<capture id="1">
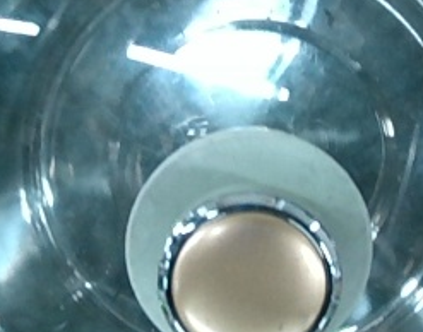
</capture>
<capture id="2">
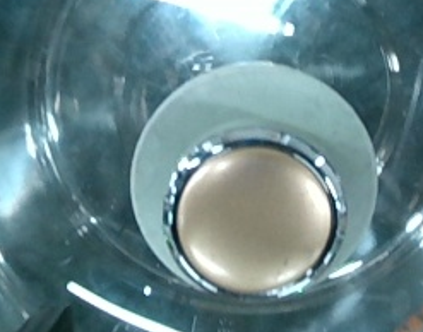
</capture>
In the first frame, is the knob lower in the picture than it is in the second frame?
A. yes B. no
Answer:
A.
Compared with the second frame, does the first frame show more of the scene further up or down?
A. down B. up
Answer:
B.
